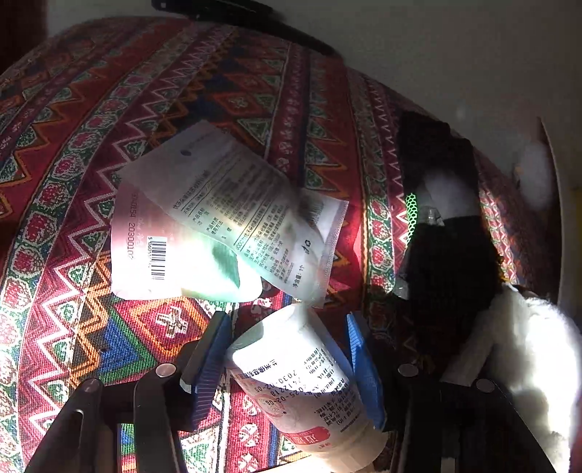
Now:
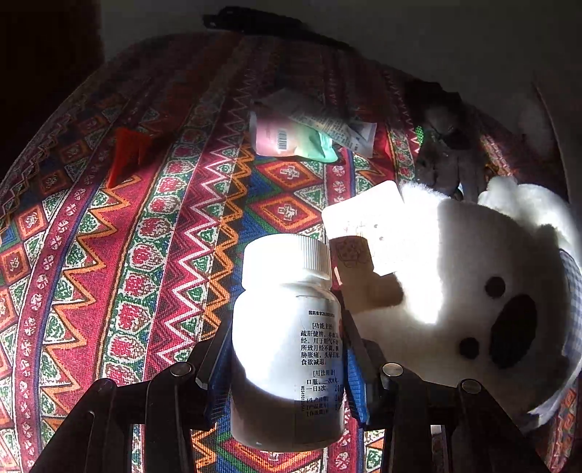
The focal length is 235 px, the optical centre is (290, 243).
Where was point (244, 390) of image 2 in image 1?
on the gripper
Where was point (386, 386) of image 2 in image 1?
on the gripper
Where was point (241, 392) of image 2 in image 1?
on the gripper
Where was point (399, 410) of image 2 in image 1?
on the gripper
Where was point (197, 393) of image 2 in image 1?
on the gripper
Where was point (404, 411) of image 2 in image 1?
on the gripper
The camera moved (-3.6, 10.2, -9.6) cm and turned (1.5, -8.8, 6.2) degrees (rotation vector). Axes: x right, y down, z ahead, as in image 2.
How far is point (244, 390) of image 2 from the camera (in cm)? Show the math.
Match in image 1: it moves with the camera, so can't triangulate
Depth by eye ≈ 7.9 cm
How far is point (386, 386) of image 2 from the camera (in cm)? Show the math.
Match in image 1: it moves with the camera, so can't triangulate
Depth by eye ≈ 6.8 cm
